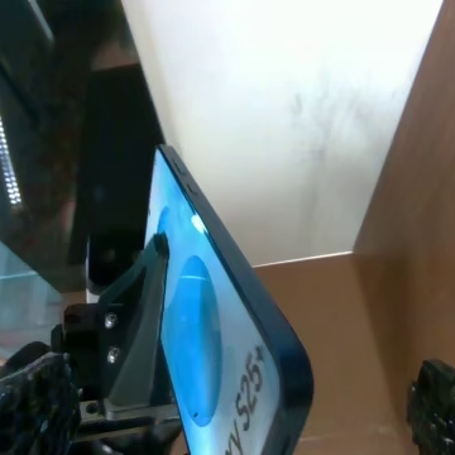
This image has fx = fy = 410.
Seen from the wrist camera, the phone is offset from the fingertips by 0.1 inches left.
